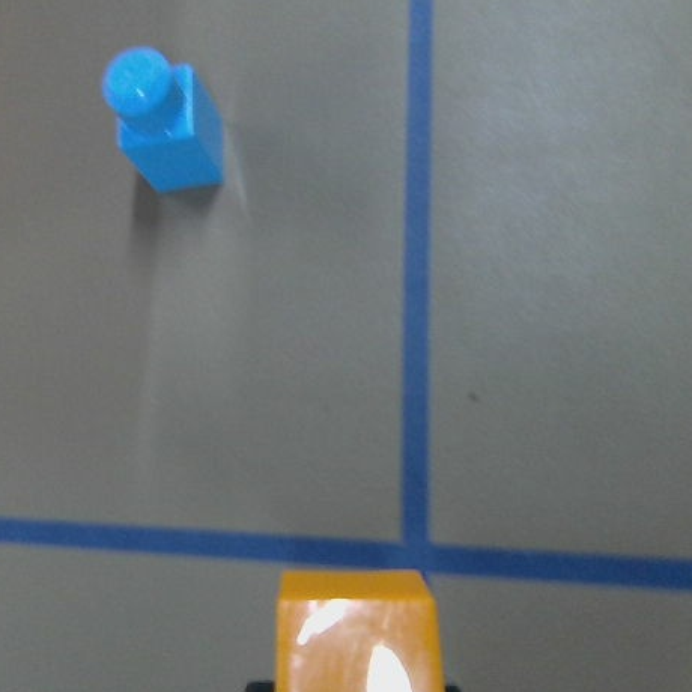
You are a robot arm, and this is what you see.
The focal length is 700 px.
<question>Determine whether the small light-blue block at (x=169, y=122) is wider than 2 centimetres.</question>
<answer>Yep.</answer>
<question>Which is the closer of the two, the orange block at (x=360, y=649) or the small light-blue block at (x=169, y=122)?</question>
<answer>The orange block.</answer>
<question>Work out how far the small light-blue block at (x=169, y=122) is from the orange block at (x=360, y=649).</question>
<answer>About 199 millimetres.</answer>
